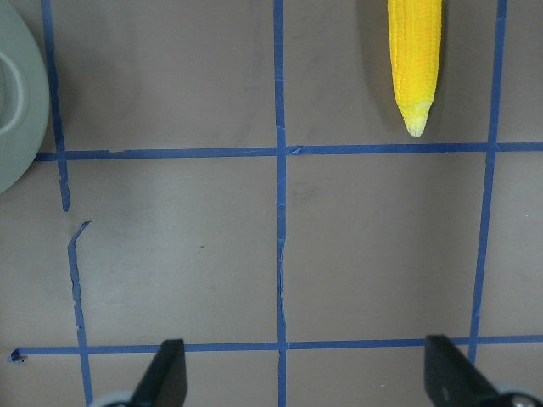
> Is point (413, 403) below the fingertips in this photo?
Yes
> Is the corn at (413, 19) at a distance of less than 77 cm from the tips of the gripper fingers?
Yes
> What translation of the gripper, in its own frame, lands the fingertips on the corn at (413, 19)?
11.9 cm to the right, then 21.1 cm up, then 23.7 cm forward
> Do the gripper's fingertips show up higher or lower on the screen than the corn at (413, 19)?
Lower
